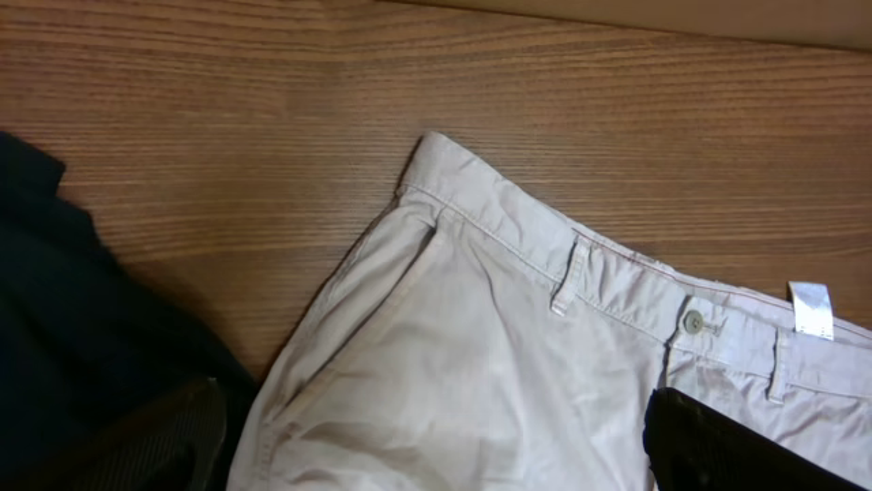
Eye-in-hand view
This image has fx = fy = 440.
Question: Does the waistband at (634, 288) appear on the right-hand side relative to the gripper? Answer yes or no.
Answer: yes

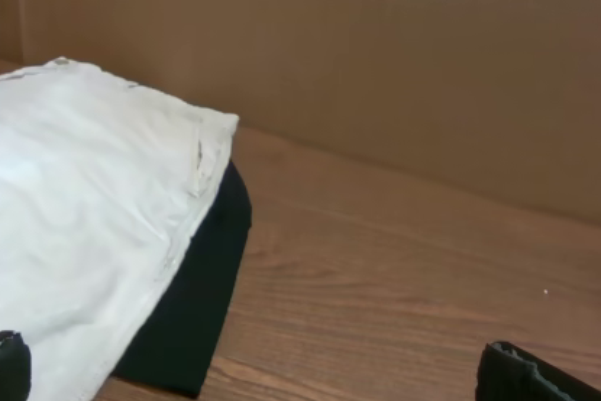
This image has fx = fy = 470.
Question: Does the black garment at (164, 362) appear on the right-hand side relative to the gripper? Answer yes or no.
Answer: no

